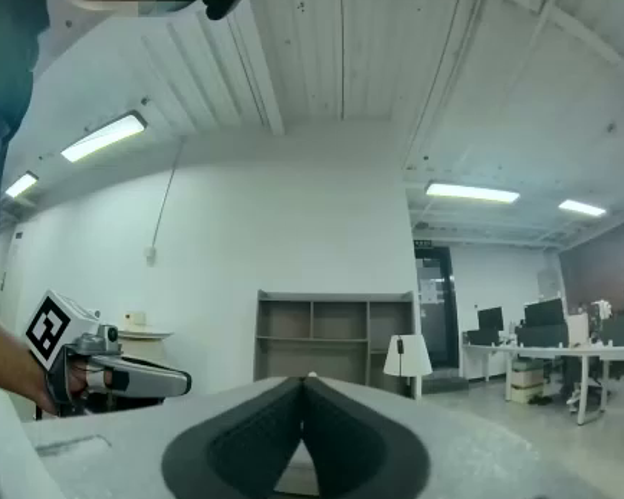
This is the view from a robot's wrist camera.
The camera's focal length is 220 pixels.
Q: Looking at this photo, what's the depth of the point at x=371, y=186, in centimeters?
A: It's 156.7cm away.
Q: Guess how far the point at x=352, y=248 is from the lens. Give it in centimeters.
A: It's roughly 139.8cm from the lens.
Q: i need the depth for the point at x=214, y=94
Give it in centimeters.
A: Around 159.4cm.
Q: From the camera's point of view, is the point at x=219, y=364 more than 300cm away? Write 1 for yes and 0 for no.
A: 0
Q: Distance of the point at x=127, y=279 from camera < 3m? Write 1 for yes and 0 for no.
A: 1
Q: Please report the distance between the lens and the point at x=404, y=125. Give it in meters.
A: Maybe 1.893m.
